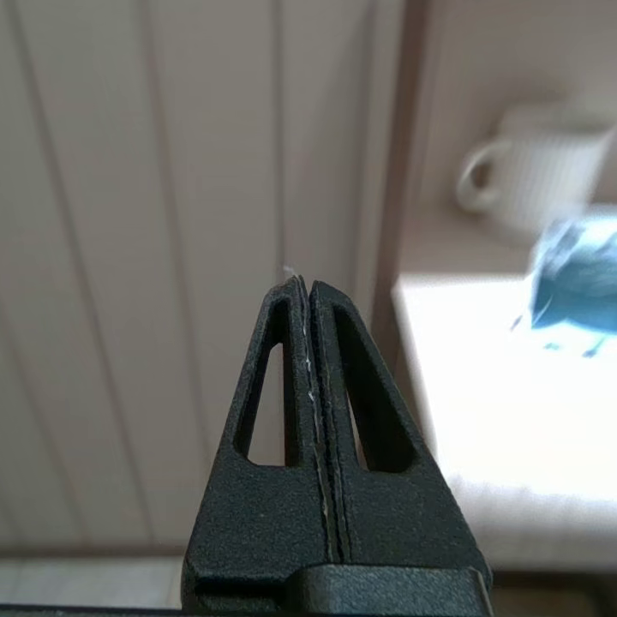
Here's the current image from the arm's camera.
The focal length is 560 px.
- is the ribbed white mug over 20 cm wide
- no
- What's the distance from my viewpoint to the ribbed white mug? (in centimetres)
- The camera is separated from the ribbed white mug by 46.9 cm.
